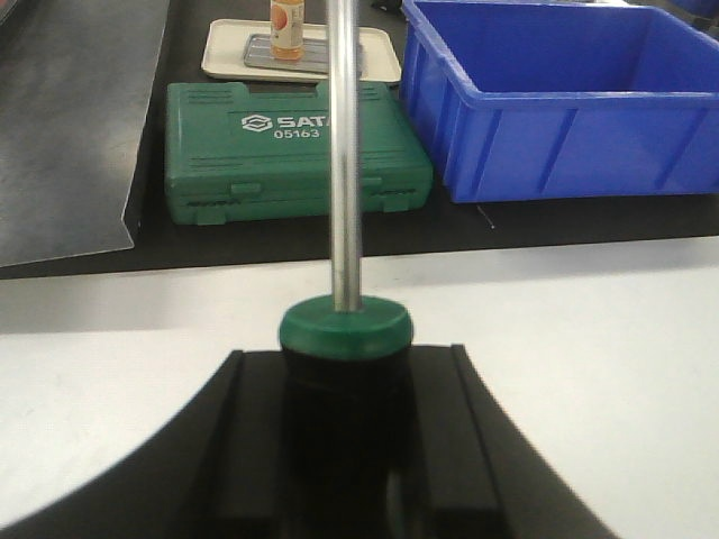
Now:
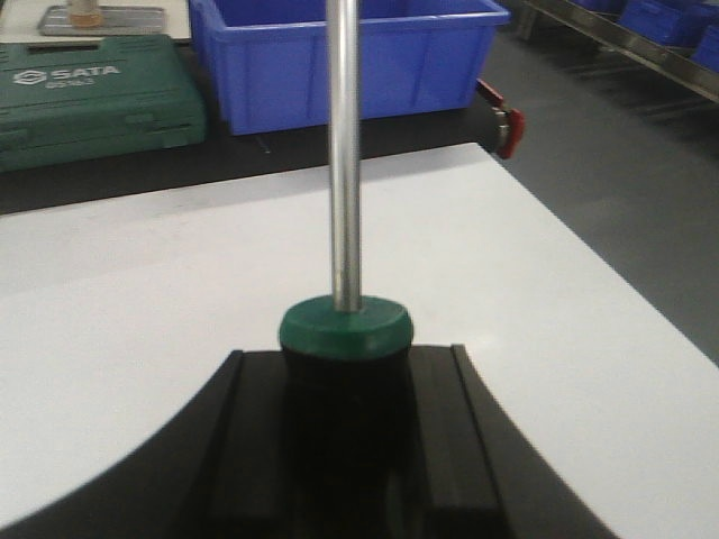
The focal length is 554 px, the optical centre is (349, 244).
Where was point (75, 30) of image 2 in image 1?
[277, 63]
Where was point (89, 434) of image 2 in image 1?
out of view
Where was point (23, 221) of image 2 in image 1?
[238, 279]
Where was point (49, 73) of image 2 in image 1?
[275, 120]
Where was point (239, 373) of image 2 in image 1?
on the gripper
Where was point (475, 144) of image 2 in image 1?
out of view
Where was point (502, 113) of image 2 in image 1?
out of view
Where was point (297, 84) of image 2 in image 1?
[538, 155]
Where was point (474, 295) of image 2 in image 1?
out of view
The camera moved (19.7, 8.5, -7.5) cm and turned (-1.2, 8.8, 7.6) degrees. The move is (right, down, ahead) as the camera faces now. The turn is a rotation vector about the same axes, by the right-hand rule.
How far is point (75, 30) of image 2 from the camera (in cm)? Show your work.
In image 1: (277, 63)
Lens distortion: small
With the camera's turn undone = (277, 63) rotated by (1.2, -8.8, -7.6) degrees = (162, 61)
Parallax in x = 162 − 75 = 87 px
Pixels from centre = 162 − 349 = -187 px
Depth = (focal length × move right − pixels from centre × move ahead) / parallax = (554 × 19.7 − (-187) × (-7.5)) / 87 = (10913.8 − 1402.5) / 87 = 9511.3 / 87 = 109.3 cm
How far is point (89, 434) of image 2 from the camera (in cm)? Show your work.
In image 1: out of view, so can't triangulate
Estimated depth ≈ 52.7 cm
